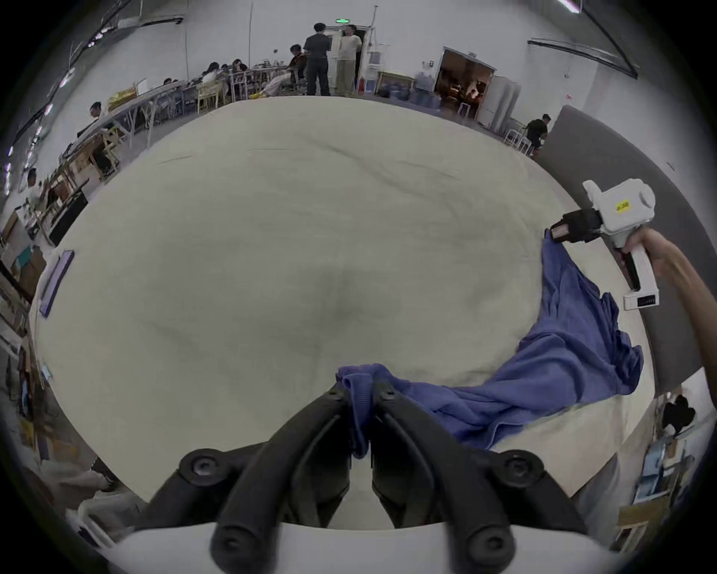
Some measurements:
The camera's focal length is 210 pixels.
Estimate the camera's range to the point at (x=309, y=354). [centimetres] 16.7 cm
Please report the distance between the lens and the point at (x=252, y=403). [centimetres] 13.8 cm
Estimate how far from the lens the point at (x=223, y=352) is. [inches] 6.1 in
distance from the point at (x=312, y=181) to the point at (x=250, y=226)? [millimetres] 129 mm
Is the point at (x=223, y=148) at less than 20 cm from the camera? no
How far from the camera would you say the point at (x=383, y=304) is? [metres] 0.201 m
